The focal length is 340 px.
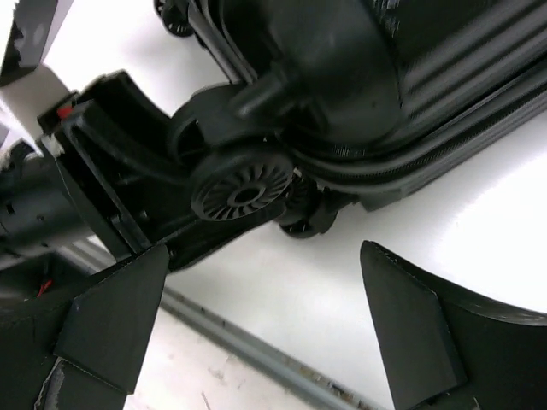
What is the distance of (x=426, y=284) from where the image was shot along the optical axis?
0.094 metres

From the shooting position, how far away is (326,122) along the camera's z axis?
0.489ft

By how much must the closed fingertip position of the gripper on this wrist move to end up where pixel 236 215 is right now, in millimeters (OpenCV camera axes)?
(-15, -15, 29)

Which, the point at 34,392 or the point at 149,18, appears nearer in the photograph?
the point at 34,392

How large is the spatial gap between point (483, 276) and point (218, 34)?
25.7cm

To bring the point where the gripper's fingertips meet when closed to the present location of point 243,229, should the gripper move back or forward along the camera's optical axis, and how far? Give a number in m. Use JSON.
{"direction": "forward", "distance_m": 0.061}

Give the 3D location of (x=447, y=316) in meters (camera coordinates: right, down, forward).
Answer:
(0.039, 0.025, 0.076)

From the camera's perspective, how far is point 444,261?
27.2 centimetres

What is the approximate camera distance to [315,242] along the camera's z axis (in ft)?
1.043

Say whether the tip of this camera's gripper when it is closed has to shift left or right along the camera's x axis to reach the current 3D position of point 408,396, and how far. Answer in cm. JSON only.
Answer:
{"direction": "right", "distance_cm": 4.5}

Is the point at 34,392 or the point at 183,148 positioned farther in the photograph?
the point at 183,148

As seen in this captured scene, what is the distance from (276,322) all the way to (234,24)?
247mm

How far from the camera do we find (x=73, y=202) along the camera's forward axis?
0.567 ft

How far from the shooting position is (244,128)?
0.142m

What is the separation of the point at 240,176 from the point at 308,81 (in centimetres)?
5.0

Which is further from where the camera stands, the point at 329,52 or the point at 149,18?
the point at 149,18

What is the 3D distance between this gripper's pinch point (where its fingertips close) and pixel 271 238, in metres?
0.187

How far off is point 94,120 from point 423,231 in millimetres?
253

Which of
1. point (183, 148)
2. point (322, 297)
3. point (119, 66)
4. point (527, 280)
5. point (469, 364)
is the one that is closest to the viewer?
point (469, 364)

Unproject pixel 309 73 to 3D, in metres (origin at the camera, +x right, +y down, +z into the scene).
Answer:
(0.014, -0.054, 0.136)

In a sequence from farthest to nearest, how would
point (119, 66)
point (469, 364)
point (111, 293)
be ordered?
point (119, 66) > point (111, 293) > point (469, 364)

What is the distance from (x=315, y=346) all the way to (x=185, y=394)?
142mm

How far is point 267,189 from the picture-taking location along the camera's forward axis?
172 millimetres

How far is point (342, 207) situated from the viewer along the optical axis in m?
0.286

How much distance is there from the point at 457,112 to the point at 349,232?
153 mm

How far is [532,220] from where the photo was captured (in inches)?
10.10

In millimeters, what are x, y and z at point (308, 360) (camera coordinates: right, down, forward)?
(29, 133, 294)
